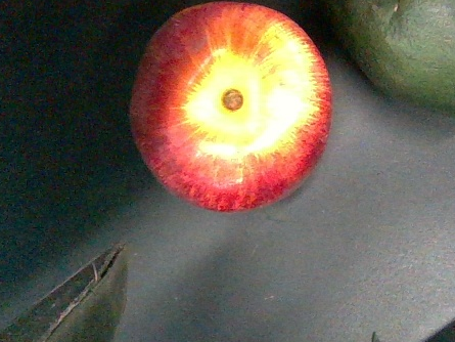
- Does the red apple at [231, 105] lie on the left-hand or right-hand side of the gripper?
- Left.
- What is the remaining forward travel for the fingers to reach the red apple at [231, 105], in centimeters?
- ~4.8 centimeters.
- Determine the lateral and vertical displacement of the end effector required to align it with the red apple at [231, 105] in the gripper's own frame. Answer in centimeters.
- Left: 1.8 centimeters, up: 2.1 centimeters.
